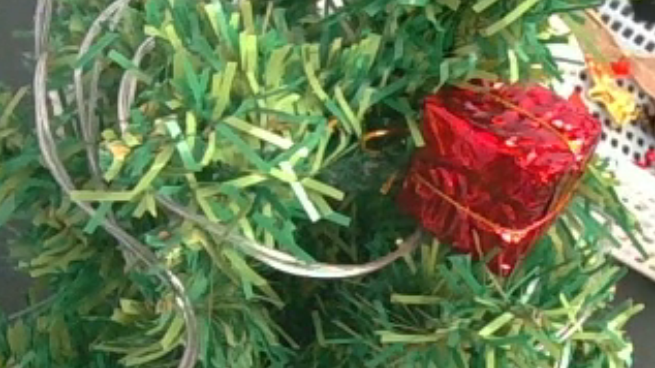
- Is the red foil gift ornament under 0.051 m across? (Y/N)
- Y
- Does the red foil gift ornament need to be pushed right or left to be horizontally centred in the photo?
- left
